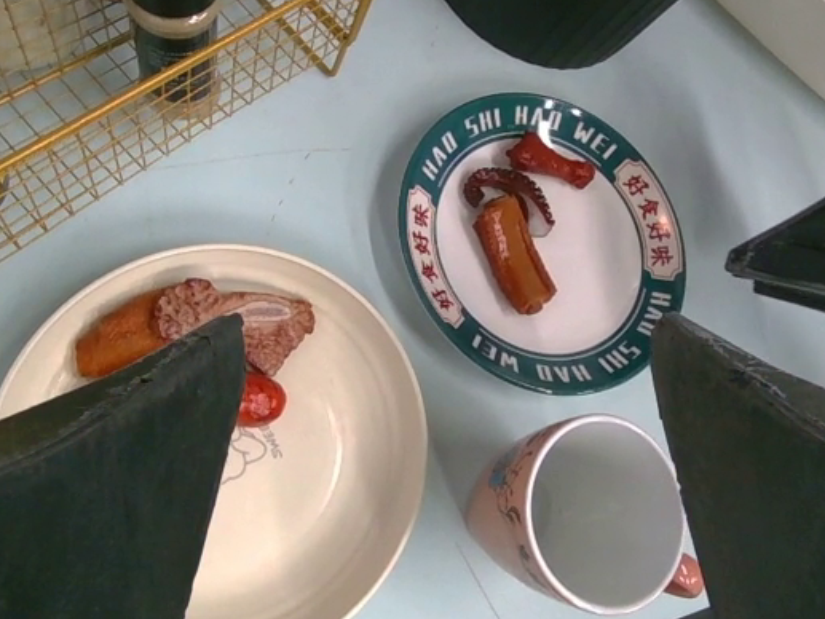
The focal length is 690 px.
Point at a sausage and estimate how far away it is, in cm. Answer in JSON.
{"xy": [498, 225], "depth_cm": 42.0}
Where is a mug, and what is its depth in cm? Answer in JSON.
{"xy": [575, 516], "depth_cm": 36.1}
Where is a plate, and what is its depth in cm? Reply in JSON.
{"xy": [565, 351], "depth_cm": 42.7}
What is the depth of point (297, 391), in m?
0.363
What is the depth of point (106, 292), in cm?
33.0
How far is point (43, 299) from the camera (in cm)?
33.8
